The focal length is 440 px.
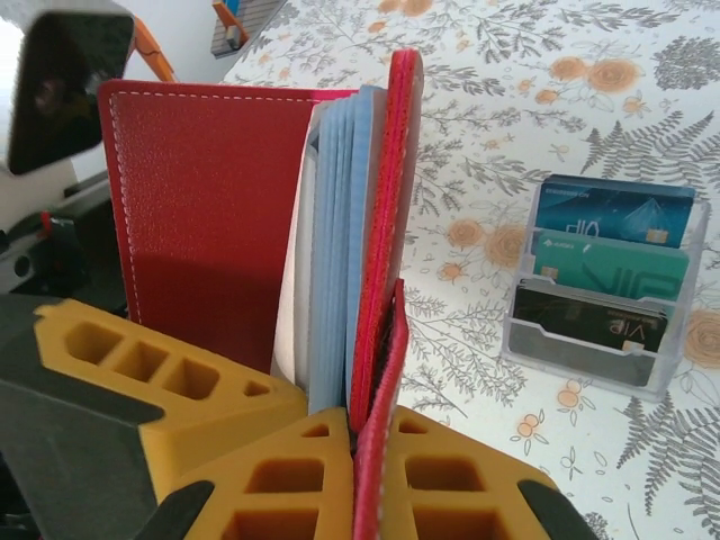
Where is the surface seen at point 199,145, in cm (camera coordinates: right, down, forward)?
(-4.3, -3.3, 11.7)

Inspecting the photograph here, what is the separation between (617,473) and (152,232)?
0.306 meters

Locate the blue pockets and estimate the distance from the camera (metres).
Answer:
[339,259], 0.080 metres

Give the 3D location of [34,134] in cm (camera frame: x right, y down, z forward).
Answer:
(-8.7, -3.6, 11.7)

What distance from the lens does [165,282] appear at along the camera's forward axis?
0.450 ft

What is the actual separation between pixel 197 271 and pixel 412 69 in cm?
9.4

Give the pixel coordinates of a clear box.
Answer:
[608,297]

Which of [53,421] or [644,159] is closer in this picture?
[53,421]

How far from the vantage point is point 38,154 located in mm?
123

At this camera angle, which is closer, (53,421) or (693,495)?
(53,421)

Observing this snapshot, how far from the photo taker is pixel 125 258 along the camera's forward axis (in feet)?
0.446

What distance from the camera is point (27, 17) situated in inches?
3.84

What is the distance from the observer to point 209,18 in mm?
678

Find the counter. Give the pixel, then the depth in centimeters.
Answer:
[540, 101], 42.4 centimeters

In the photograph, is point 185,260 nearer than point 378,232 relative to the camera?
No

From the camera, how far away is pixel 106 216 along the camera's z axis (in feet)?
0.479

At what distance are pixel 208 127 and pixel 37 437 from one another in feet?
0.261

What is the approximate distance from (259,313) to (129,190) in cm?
5.1

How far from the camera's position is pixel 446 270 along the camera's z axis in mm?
384

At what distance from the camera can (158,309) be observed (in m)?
0.141
